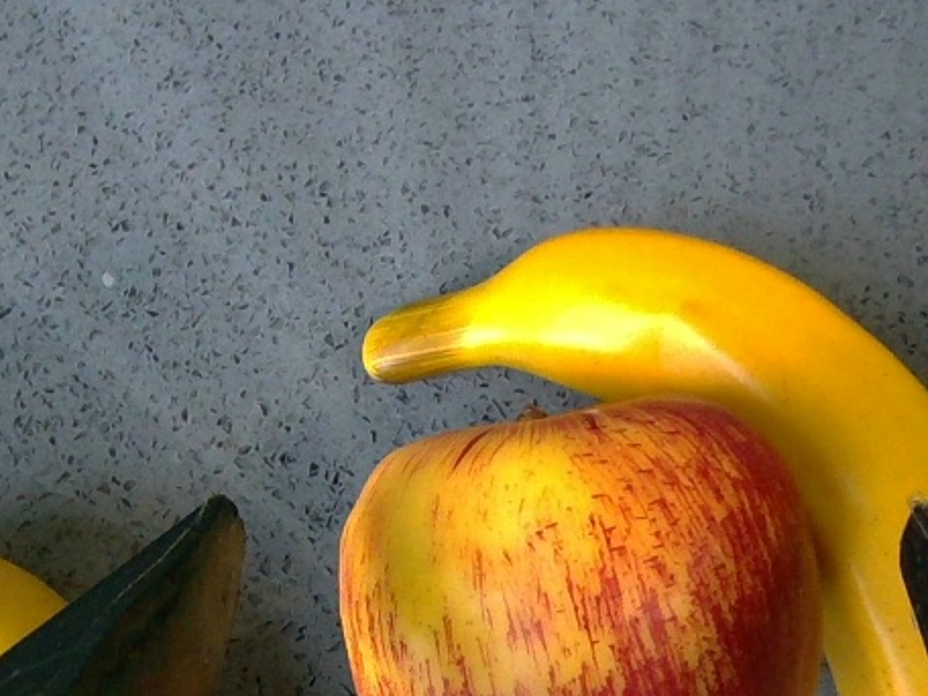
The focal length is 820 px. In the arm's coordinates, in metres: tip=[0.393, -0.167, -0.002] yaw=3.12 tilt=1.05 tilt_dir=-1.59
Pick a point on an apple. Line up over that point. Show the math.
Apple: pixel (581, 589)
Where the gripper would land: (562, 526)
Gap right in the image ≈ 0.002 m
Gap up in the image ≈ -0.008 m
Image right, in the arm's axes = (cos(yaw), sin(yaw)) = (cos(3.12), sin(3.12)) = (-1.000, 0.022)
Image up, in the arm's axes = (-sin(yaw), cos(yaw)) = (-0.022, -1.000)
Move = gap right × image right + gap up × image up = 0.002 × (-1.000, 0.022) + (-0.008) × (-0.022, -1.000) = (-0.002, 0.008) m
New position = tip + move = (0.393, -0.167) + (-0.002, 0.008) = (0.391, -0.159) m
Distance to move = √((-0.002)² + 0.008²) = 0.008 m
Lined up before moving (within 0.02 m)? 0.008 < 0.02, so yes
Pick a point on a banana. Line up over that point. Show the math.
Banana: pixel (603, 312)
Where the gripper would land: (562, 526)
Gap right in the image ≈ 0.014 m
Gap up in the image ≈ 0.055 m
Image right, in the arm's axes = (cos(yaw), sin(yaw)) = (cos(3.12), sin(3.12)) = (-1.000, 0.022)
Image up, in the arm's axes = (-sin(yaw), cos(yaw)) = (-0.022, -1.000)
Move = gap right × image right + gap up × image up = 0.014 × (-1.000, 0.022) + 0.055 × (-0.022, -1.000) = (-0.015, -0.055) m
New position = tip + move = (0.393, -0.167) + (-0.015, -0.055) = (0.378, -0.222) m
Distance to move = √((-0.015)² + (-0.055)²) = 0.057 m
Lined up before moving (within 0.02 m)? 0.057 ≥ 0.02, so no
